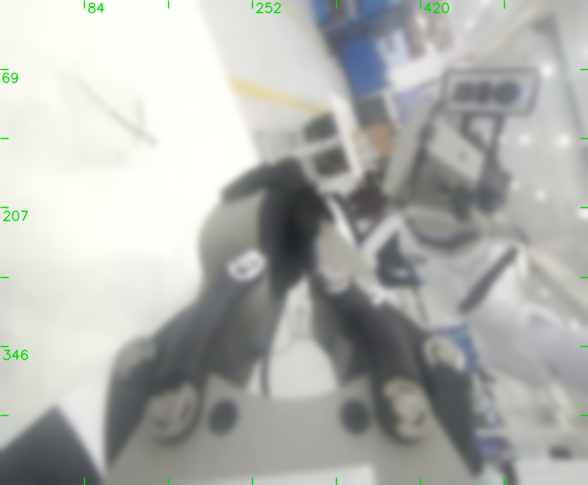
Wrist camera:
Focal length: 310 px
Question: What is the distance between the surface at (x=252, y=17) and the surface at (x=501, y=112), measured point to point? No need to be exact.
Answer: 308 centimetres.

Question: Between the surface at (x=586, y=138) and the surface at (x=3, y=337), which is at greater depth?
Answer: The surface at (x=586, y=138).

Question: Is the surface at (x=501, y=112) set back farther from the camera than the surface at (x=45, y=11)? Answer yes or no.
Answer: No.

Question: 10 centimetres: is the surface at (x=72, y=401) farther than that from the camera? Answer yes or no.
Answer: Yes.

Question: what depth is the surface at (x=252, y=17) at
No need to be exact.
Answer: 253 centimetres.

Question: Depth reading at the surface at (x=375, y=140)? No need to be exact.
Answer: 209 centimetres.

